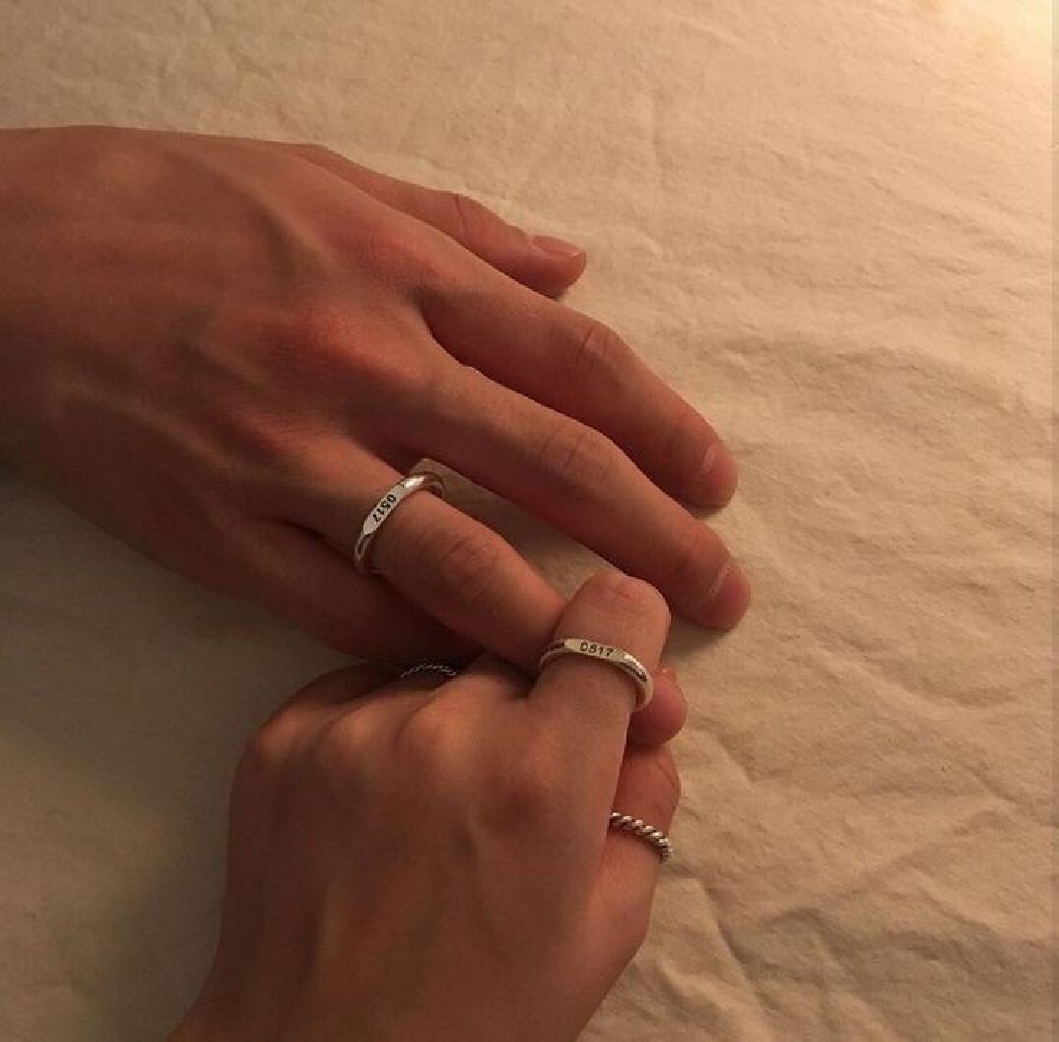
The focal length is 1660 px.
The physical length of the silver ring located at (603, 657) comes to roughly 19 mm.
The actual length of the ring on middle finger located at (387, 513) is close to 22 mm.
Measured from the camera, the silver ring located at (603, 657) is 293 mm away.
